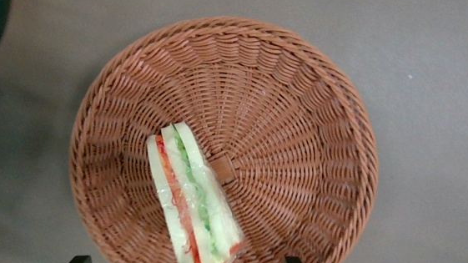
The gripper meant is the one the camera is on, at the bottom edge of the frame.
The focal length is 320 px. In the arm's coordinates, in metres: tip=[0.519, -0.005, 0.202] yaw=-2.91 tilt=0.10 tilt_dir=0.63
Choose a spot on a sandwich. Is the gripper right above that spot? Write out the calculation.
Sandwich: at (194, 209)
Going straight down, the gripper lands at: (211, 189)
Error right in the picture ≈ -0.013 m
Error up in the picture ≈ -0.013 m
Picture right, in the arm's axes = (cos(yaw), sin(yaw)) = (cos(-2.91), sin(-2.91)) = (-0.973, -0.230)
Picture up, in the arm's axes = (-sin(yaw), cos(yaw)) = (0.230, -0.973)
Move = error right × picture right + error up × picture up = -0.013 × (-0.973, -0.230) + (-0.013) × (0.230, -0.973) = (0.010, 0.016) m
Target = tip + move = (0.519, -0.005) + (0.010, 0.016) = (0.529, 0.011) m
Distance to move = √(0.010² + 0.016²) = 0.019 m
Lined up (within 0.02 m)? 0.019 < 0.02, so yes
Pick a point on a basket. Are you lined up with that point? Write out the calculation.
Basket: at (304, 103)
Going straight down, the gripper lands at: (211, 189)
Error right in the picture ≈ 0.087 m
Error up in the picture ≈ 0.070 m
Picture right, in the arm's axes = (cos(yaw), sin(yaw)) = (cos(-2.91), sin(-2.91)) = (-0.973, -0.230)
Picture up, in the arm's axes = (-sin(yaw), cos(yaw)) = (0.230, -0.973)
Move = error right × picture right + error up × picture up = 0.087 × (-0.973, -0.230) + 0.070 × (0.230, -0.973) = (-0.069, -0.088) m
Target = tip + move = (0.519, -0.005) + (-0.069, -0.088) = (0.450, -0.093) m
Distance to move = √((-0.069)² + (-0.088)²) = 0.112 m
Lined up (within 0.02 m)? 0.112 ≥ 0.02, so no
